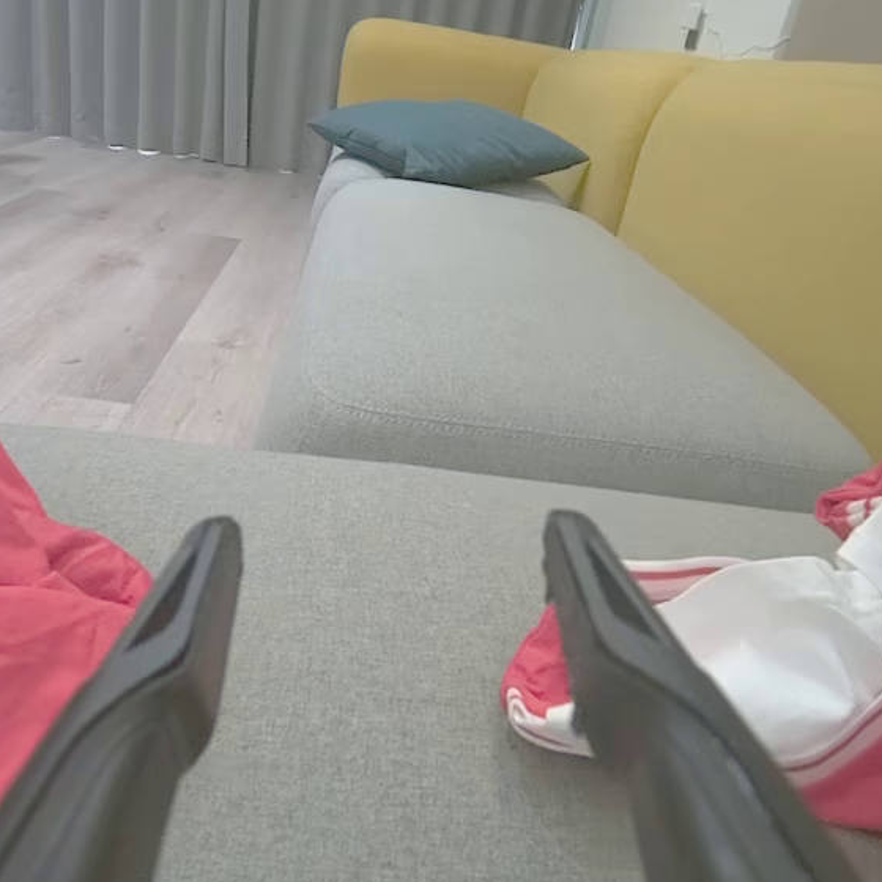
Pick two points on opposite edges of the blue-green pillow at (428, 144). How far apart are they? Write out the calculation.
Real size ≈ 53.9 cm
Edge pixels: (334, 144), (570, 144)
Size in the image = 570 - 334 = 236 px
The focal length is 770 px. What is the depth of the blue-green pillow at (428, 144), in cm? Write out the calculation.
Depth = focal length × real size / size in the image = 770 × 53.9 / 236 = 175.9 cm
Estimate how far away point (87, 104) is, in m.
3.43
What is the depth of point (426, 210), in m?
1.25
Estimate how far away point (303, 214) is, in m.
2.81
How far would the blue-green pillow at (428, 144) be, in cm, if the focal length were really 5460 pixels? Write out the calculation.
Depth = focal length × real size / size in the image = 5460 × 53.9 / 236 = 1247.0 cm
